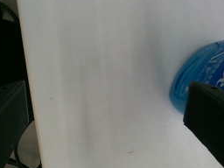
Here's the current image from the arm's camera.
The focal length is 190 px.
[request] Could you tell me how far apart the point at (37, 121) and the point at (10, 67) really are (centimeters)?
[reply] 16.1 cm
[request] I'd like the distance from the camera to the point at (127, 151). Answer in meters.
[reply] 0.224 m
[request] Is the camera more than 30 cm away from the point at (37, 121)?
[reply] no
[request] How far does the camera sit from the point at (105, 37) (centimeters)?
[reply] 21.1 cm
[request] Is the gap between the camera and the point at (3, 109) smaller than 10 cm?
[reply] yes
